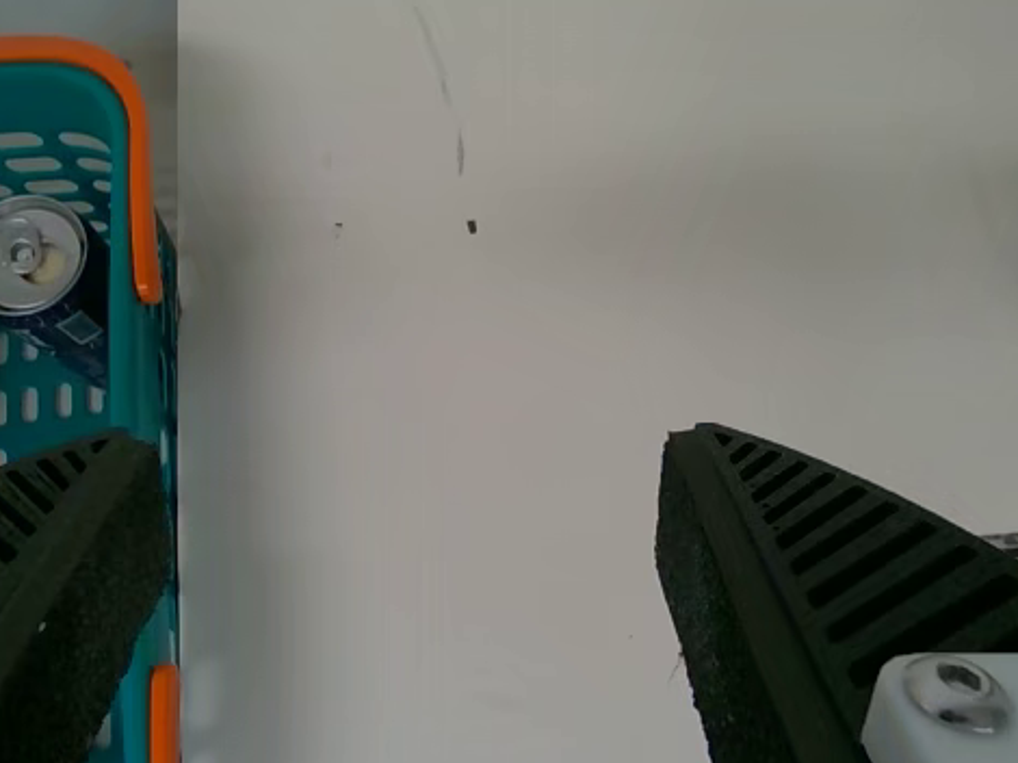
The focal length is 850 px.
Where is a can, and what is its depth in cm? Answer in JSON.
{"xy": [29, 259], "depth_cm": 34.9}
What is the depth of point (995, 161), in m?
0.381
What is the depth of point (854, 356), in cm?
35.6
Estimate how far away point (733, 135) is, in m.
0.383
